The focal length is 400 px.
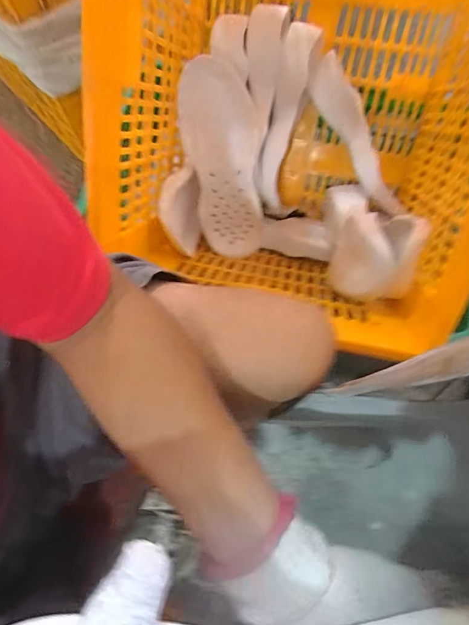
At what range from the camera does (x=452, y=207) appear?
550 millimetres

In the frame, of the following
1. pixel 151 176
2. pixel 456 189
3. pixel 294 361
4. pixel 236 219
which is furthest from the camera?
pixel 236 219

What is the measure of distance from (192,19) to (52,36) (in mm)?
370

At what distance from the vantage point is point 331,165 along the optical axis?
0.842m

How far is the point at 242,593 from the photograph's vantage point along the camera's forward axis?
0.813 feet

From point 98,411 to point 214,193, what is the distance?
512 mm

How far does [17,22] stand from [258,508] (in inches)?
41.11

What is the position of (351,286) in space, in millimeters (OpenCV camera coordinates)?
(194, -43, 673)

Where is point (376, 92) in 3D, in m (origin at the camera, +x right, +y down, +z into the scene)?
(0.280, -0.434, 0.797)

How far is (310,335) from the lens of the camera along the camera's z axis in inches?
13.08

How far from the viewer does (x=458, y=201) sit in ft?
1.745

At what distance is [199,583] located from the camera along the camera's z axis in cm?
25.2

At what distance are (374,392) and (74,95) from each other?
1054mm

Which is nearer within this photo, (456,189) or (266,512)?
(266,512)

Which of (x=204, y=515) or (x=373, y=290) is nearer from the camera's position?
(x=204, y=515)

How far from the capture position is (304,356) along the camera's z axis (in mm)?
333

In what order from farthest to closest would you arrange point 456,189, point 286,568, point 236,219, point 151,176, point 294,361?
point 236,219
point 151,176
point 456,189
point 294,361
point 286,568

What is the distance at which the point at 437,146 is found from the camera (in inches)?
26.35

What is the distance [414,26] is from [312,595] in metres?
0.893

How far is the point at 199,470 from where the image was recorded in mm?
266

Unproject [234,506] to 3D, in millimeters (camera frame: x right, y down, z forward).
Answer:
(0, 126, 260)

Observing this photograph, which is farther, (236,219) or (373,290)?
(236,219)

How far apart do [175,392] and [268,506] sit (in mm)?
96
